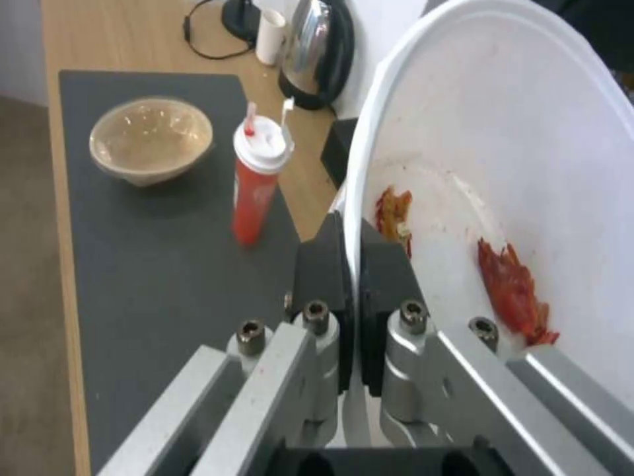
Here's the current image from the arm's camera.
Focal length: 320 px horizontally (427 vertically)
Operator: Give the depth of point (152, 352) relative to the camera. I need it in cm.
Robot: about 49.8 centimeters
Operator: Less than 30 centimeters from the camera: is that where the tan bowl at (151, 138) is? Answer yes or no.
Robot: no
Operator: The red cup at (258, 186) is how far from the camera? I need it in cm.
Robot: about 53.5 centimeters
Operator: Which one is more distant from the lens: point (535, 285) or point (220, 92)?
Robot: point (220, 92)
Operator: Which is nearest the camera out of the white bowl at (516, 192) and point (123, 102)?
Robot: the white bowl at (516, 192)
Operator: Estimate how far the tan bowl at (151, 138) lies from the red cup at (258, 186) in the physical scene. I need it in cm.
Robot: about 28.0 centimeters
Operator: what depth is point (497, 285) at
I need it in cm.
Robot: about 21.2 centimeters
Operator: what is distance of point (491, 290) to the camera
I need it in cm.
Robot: about 21.3 centimeters
